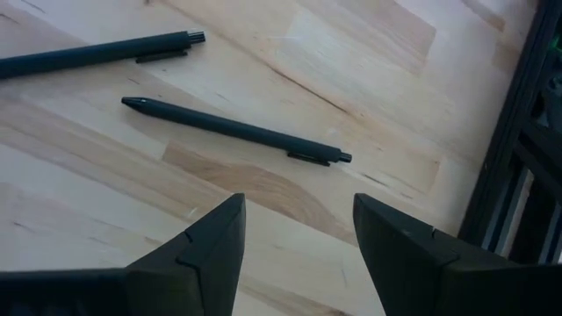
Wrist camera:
Which direction and how far sideways to align the fingertips with the black pen at x=307, y=150, in cm? Count right as positive. +0.8
Would a 4.1cm advance of the TCP along its approach vector fall short of the black pen at x=307, y=150? Yes.
